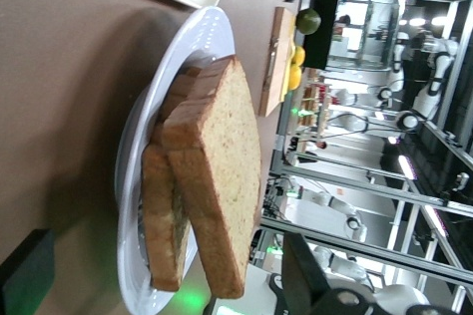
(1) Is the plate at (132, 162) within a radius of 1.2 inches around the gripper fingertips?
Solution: no
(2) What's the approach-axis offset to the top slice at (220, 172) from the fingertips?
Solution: 2 inches
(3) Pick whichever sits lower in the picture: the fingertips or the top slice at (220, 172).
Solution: the fingertips
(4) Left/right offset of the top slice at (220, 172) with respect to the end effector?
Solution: right by 1 inch
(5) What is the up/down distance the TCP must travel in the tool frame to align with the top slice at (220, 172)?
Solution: up by 1 inch
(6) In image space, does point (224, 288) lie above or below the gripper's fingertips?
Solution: below
